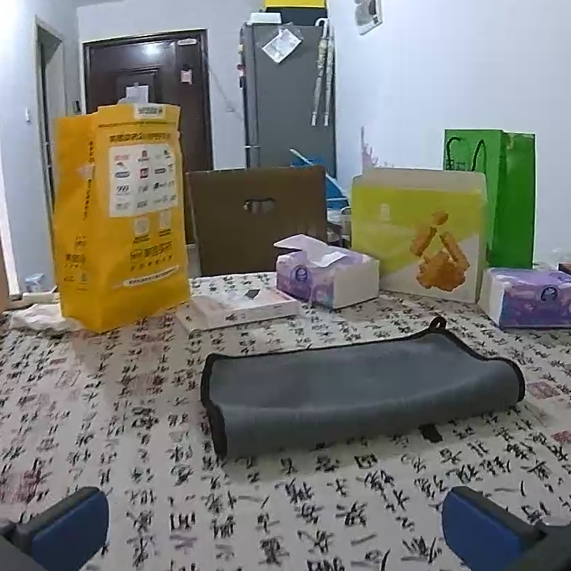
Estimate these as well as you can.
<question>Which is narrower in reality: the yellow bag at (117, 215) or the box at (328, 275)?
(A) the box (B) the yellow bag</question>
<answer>A</answer>
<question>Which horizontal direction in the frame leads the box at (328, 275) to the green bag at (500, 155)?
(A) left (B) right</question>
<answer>B</answer>
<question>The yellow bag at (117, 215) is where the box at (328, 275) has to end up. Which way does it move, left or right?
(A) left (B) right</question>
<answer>A</answer>
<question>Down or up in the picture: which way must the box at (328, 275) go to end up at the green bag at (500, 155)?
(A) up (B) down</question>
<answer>A</answer>
